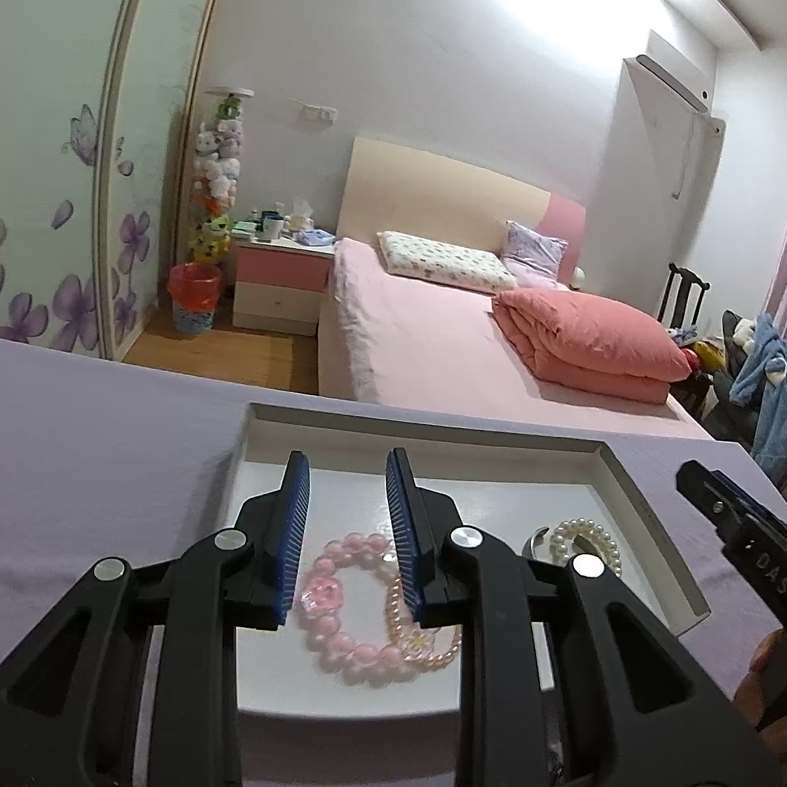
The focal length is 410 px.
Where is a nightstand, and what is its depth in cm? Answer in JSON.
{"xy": [281, 276], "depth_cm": 184.7}
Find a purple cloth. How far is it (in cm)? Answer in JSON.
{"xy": [19, 466], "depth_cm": 20.5}
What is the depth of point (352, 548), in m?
0.219
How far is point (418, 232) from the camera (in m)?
2.051
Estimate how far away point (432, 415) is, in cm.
32.4
